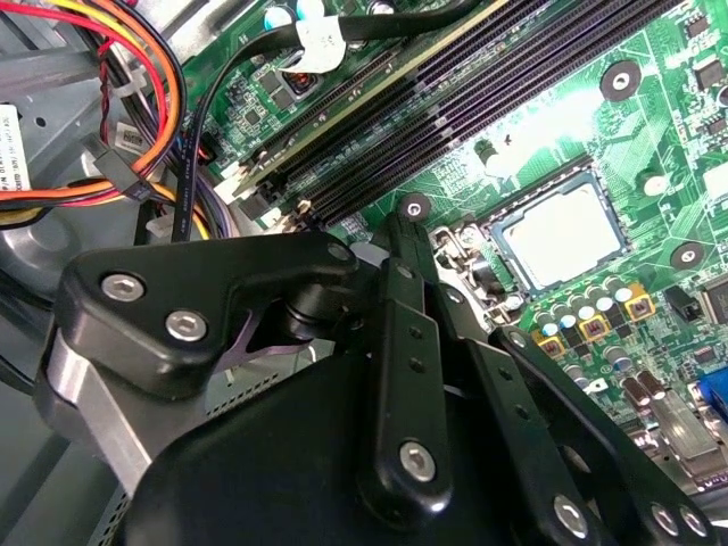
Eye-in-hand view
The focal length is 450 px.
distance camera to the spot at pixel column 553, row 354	187 mm
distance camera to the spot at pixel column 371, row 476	62 mm
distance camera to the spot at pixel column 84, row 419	75 mm
